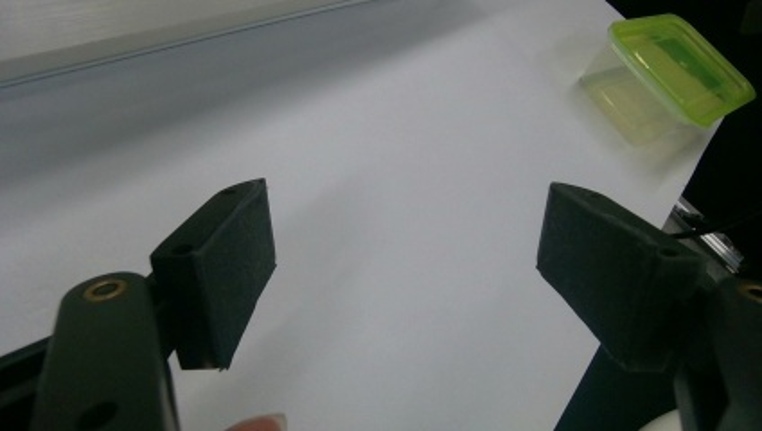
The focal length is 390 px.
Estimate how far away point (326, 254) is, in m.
0.18
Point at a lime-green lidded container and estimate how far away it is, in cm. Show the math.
Position in the image: (676, 65)
Edges: (609, 31), (704, 126)
Apparent size = √((704 - 609)² + (126 - 31)²) = 134 px
True size ≈ 10.2 cm
Depth = focal length · true size / apparent size = 390 · 10.2 / 134 = 29.7 cm
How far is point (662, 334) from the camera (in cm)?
7.7
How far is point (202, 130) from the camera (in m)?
0.19
